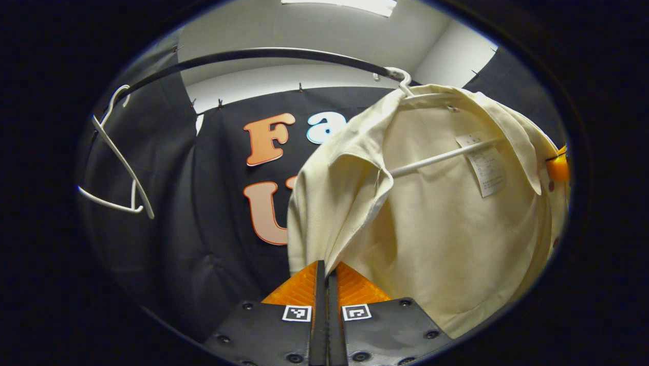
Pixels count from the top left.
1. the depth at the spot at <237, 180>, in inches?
28 in.
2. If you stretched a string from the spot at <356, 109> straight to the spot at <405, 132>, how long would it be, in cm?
76 cm.
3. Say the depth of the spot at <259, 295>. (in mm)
572 mm.
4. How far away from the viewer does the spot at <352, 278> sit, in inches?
4 in.
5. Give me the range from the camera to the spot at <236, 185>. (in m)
0.71 m.
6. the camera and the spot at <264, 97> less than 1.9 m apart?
Yes.
